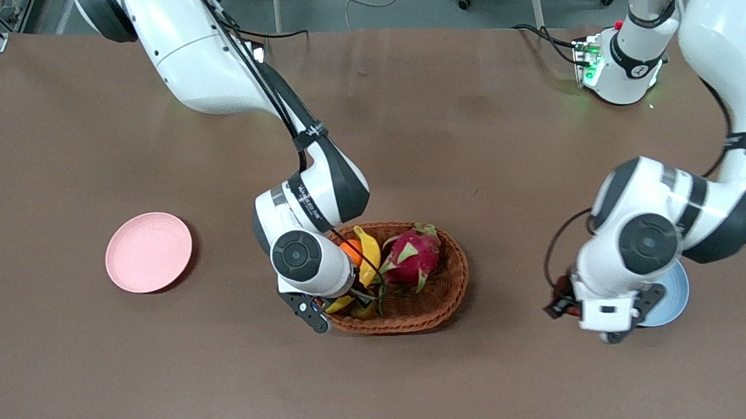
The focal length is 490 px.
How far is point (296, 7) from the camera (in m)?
2.47
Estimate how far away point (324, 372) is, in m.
1.05
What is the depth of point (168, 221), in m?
1.17
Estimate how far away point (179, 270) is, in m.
1.13
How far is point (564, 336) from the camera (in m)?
1.07
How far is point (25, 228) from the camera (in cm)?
117.8
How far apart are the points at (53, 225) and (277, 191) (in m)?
0.81
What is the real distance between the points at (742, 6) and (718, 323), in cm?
73.4
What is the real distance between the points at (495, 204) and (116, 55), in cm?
111.9
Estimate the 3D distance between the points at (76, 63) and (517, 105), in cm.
119.9
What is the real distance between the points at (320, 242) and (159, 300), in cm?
63.6
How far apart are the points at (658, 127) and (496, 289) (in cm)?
60.5
